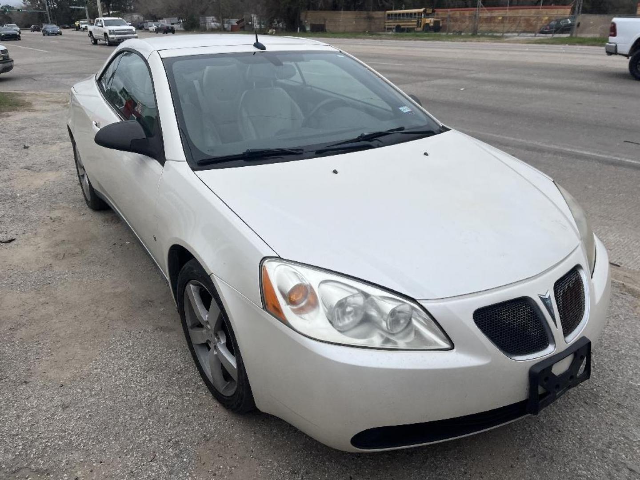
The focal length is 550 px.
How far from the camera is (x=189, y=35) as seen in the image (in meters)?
4.00

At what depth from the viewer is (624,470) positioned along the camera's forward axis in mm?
2184

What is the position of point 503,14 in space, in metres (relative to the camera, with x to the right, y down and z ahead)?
(14.63, -17.96, 43.50)

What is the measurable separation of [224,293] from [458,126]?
22.9 ft

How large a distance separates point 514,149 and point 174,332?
533cm

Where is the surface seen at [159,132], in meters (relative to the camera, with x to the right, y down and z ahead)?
(-0.85, -0.57, 2.89)

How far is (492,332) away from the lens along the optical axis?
1891mm

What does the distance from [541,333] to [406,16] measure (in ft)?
180

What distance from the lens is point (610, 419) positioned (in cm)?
245

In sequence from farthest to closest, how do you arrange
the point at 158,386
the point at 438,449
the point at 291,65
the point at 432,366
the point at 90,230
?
1. the point at 90,230
2. the point at 291,65
3. the point at 158,386
4. the point at 438,449
5. the point at 432,366

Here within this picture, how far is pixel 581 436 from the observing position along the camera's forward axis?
7.73ft

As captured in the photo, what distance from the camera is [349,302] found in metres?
1.91

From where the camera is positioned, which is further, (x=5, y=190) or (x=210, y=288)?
(x=5, y=190)

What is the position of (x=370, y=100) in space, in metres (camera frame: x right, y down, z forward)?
(0.32, -0.89, 3.50)

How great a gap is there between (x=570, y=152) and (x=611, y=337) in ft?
14.3

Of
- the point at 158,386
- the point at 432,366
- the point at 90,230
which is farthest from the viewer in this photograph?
the point at 90,230

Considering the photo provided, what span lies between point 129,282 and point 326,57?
208 cm

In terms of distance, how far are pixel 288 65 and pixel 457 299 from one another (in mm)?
2155

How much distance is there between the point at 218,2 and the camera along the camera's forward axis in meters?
64.4

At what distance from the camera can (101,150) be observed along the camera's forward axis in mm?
3910

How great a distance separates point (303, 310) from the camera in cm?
193

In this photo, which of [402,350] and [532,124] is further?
[532,124]

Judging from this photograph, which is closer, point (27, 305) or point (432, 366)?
point (432, 366)
